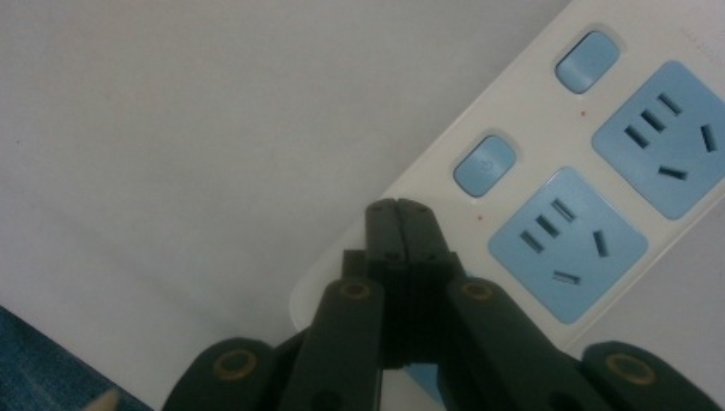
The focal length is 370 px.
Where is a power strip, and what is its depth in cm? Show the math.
Position in the image: (566, 178)
Edges: (514, 60), (686, 229)
Size in the image = √((686 - 514)² + (229 - 60)²) = 241 px
True size ≈ 6.9 cm
Depth = focal length × true size / size in the image = 370 × 6.9 / 241 = 10.6 cm
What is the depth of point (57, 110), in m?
0.144
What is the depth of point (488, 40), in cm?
13.7
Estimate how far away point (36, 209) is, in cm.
14.5
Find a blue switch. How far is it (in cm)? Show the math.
Position in the image: (592, 55)
Edges: (564, 85), (610, 39)
Size in the image = √((610 - 564)² + (85 - 39)²) = 65 px
True size ≈ 1.9 cm
Depth = focal length × true size / size in the image = 370 × 1.9 / 65 = 10.8 cm
